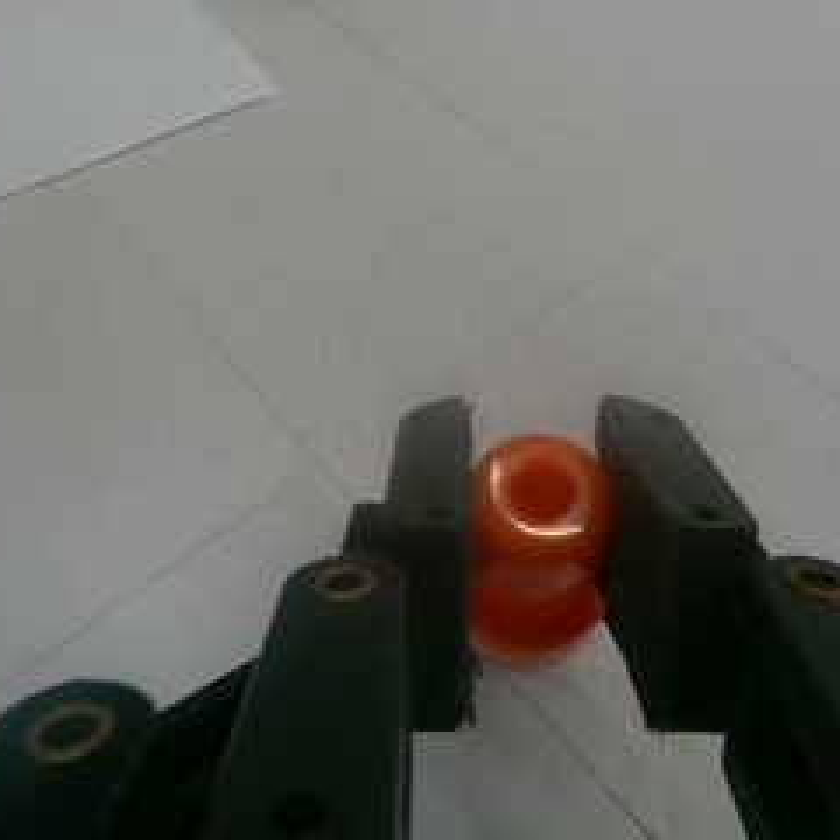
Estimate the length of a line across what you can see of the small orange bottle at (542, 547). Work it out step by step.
Actual size: about 3.2 cm
Edges: (542, 435), (542, 663)
Size in the image = 663 - 435 = 228 px
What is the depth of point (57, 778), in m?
0.053
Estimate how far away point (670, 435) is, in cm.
9.4
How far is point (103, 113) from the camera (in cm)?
19.7
